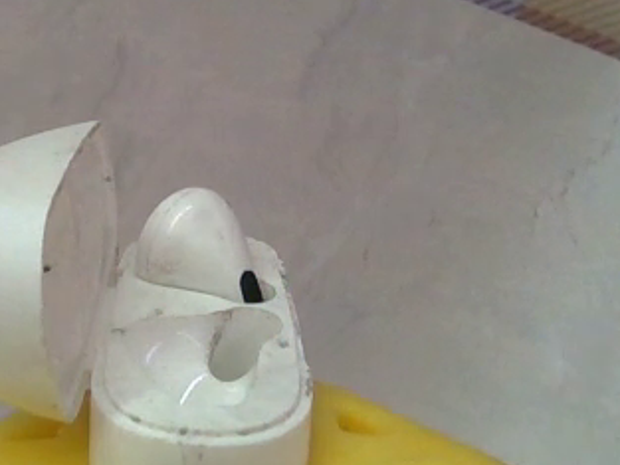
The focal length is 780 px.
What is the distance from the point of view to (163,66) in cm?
49.2

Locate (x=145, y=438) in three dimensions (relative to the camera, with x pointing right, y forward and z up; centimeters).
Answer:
(-1.3, 6.2, -1.6)

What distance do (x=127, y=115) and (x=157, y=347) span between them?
1.312 feet

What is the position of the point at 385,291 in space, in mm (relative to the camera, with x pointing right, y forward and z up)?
(36, 399, -28)

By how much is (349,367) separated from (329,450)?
11.55 inches

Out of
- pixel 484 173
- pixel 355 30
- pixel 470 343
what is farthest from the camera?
pixel 355 30

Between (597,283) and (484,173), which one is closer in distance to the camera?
(597,283)

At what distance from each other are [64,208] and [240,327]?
0.80 inches

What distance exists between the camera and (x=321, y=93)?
504 millimetres

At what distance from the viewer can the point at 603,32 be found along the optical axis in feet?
2.168

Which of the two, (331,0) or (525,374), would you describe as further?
(331,0)

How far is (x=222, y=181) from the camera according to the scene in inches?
16.88

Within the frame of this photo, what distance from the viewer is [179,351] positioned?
2.76 inches

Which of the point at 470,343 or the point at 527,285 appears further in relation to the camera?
the point at 527,285

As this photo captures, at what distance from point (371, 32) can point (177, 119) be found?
18.6cm

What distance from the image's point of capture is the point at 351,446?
0.074m

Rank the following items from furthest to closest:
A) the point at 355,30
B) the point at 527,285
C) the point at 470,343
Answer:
the point at 355,30 → the point at 527,285 → the point at 470,343

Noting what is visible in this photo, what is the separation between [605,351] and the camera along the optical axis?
404 millimetres

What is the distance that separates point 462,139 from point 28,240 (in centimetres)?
45.7

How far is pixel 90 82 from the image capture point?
1.524 feet

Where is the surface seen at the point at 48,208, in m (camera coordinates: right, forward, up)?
(-0.023, 0.065, 0.002)

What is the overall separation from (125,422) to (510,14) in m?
0.680

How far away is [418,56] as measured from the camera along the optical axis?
0.561 m
